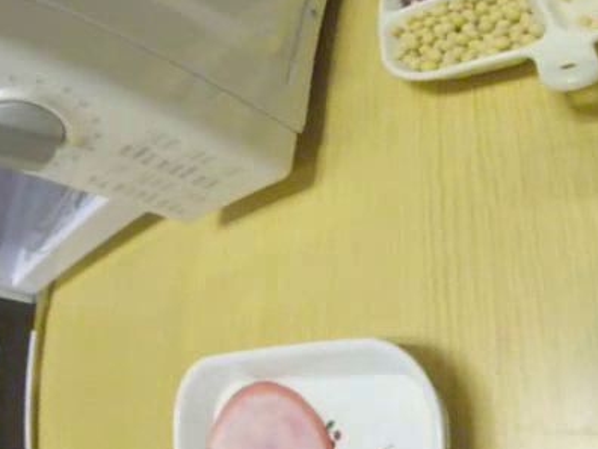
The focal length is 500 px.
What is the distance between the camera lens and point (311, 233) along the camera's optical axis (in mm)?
217

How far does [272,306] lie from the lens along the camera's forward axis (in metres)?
0.217

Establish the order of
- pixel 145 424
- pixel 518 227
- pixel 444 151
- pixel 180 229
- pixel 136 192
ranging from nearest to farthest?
pixel 518 227 < pixel 444 151 < pixel 136 192 < pixel 145 424 < pixel 180 229

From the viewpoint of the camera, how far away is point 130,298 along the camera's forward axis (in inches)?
13.02

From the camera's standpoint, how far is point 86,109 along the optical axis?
16.6 centimetres

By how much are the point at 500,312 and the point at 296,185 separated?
131 mm

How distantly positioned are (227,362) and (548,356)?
0.130 m

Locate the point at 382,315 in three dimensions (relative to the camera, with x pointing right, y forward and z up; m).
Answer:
(0.030, 0.171, -0.037)

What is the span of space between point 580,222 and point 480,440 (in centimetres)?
8.4

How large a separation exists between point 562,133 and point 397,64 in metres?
0.086

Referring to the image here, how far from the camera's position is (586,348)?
0.114 m

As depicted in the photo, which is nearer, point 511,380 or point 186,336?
point 511,380

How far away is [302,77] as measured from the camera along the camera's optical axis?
24.2cm

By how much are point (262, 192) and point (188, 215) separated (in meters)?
0.041

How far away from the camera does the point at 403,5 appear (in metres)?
0.236

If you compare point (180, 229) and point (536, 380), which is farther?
point (180, 229)

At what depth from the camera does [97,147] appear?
19.0cm

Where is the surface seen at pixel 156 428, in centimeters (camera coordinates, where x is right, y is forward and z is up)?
(-9.2, 25.7, -12.8)

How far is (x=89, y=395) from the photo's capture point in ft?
1.122

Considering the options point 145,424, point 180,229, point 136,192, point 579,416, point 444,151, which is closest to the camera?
point 579,416

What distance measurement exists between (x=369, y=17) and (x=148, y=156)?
0.532 ft

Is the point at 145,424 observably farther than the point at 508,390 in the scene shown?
Yes

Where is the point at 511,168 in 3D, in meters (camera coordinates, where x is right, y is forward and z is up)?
(0.072, 0.158, 0.025)
